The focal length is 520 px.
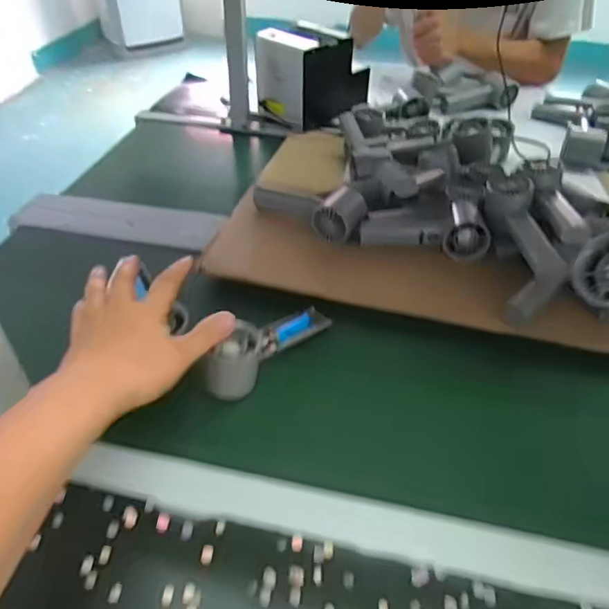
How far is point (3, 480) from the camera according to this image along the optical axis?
0.296 m

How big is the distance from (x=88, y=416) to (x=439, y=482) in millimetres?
544

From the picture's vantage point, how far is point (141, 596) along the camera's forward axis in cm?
37.2

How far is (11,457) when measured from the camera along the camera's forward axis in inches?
11.98

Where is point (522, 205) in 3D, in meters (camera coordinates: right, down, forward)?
(0.268, -0.121, 0.642)

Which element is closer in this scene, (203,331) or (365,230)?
(203,331)

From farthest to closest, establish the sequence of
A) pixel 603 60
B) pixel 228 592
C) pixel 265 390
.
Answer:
pixel 603 60
pixel 265 390
pixel 228 592

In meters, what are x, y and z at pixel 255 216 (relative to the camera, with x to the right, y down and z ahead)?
(-0.070, -0.125, 0.744)

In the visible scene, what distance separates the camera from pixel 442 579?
383 millimetres

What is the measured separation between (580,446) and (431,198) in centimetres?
36.7

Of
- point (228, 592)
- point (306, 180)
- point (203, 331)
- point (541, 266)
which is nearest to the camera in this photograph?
point (228, 592)

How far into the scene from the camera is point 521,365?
683 millimetres

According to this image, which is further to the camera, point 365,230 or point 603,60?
point 603,60

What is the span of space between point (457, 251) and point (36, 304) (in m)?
0.567

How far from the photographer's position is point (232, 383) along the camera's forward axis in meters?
0.505

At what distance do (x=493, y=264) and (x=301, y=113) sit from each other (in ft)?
1.602

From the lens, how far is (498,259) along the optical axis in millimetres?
649

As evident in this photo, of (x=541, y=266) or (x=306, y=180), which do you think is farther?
(x=306, y=180)

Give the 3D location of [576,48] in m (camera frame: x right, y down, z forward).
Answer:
(0.626, -0.590, 1.202)

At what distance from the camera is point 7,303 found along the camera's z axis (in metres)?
0.696

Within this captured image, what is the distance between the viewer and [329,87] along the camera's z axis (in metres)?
0.993

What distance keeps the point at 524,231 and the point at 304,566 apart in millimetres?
452

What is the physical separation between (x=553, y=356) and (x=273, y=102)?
692 mm
